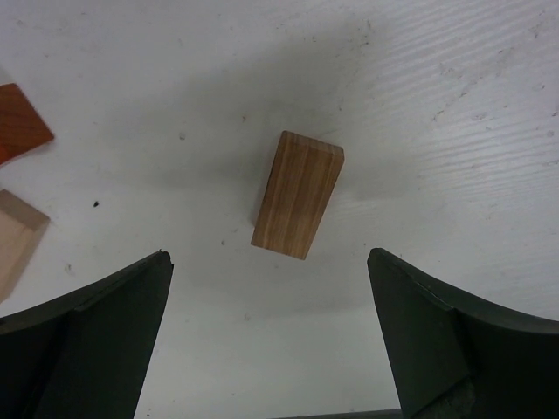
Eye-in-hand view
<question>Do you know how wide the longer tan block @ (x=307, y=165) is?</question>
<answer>2.9cm</answer>
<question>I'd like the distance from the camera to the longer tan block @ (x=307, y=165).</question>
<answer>15.2cm</answer>
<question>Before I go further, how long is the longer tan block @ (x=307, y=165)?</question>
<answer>5.9cm</answer>
